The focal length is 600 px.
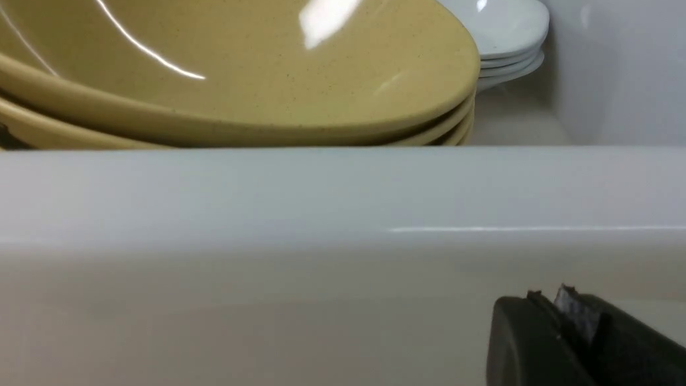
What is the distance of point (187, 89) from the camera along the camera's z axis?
319 millimetres

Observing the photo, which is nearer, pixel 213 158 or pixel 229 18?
pixel 213 158

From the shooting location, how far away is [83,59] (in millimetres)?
291

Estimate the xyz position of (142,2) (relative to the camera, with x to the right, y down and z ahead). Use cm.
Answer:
(-10.7, -10.2, 31.7)

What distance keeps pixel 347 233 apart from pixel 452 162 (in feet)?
0.099

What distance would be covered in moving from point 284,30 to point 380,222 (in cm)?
23.7

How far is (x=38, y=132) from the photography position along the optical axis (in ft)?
0.558

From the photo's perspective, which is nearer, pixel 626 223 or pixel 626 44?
pixel 626 223

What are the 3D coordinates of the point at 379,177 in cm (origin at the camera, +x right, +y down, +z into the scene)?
(0.8, -0.3, 12.8)

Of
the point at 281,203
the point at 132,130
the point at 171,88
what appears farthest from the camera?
the point at 171,88

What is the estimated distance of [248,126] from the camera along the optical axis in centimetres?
16.7

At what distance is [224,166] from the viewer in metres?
0.128

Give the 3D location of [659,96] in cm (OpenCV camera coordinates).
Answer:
(16.9, -5.2, 32.8)

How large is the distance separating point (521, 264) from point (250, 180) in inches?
2.33

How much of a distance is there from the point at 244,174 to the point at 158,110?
0.161 ft

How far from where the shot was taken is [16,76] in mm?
165

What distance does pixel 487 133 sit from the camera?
1.350 feet

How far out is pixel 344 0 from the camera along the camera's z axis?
1.077 ft

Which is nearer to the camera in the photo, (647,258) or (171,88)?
(647,258)

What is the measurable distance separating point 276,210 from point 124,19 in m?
0.238

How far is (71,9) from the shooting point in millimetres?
290

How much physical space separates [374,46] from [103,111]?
0.180 metres

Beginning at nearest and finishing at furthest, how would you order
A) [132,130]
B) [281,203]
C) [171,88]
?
1. [281,203]
2. [132,130]
3. [171,88]
